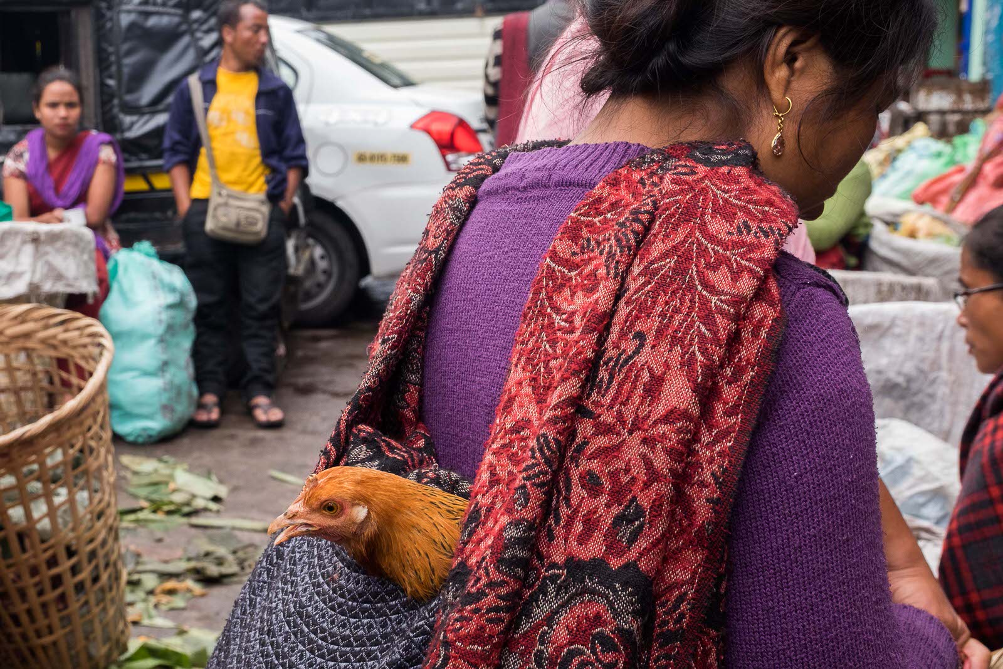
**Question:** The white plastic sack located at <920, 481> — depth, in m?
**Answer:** roughly 4.20 m

